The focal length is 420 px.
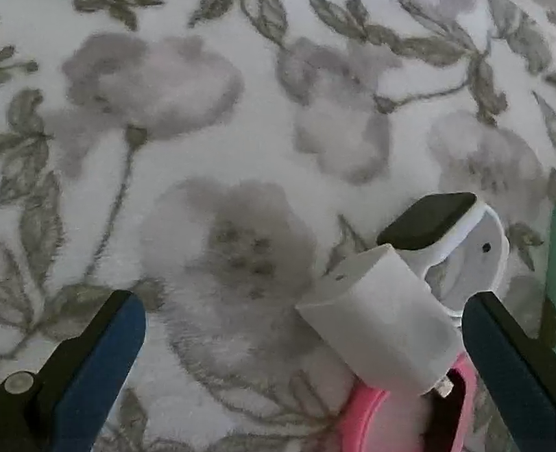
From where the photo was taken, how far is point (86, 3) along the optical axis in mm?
142

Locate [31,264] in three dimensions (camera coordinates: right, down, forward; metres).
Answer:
(-0.083, 0.015, 0.126)

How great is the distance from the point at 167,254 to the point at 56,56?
0.286 ft

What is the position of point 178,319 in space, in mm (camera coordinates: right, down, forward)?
(-34, 32, 138)

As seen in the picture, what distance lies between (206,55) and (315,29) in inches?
2.02

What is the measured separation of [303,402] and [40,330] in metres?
0.10

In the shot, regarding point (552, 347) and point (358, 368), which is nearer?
point (358, 368)

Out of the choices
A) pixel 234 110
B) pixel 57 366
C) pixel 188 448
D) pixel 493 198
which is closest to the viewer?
pixel 57 366

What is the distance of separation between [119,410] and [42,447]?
72 millimetres

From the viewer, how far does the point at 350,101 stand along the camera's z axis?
6.61 inches

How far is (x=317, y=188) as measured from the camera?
0.16 metres

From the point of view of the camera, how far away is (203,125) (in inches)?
5.89

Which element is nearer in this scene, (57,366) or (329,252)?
(57,366)

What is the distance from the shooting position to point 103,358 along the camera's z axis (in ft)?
0.29

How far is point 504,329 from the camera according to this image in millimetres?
90

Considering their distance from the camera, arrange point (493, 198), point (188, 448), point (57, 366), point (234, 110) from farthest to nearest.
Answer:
point (493, 198), point (234, 110), point (188, 448), point (57, 366)

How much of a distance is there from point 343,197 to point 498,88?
118 mm

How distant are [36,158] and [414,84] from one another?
0.532ft

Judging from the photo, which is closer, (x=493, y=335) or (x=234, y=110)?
(x=493, y=335)

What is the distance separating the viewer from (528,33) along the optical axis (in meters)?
0.20

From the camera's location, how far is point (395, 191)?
0.17 m

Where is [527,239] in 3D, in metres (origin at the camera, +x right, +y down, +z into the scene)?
(0.126, 0.009, 0.187)

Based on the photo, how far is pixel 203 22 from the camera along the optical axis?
155mm
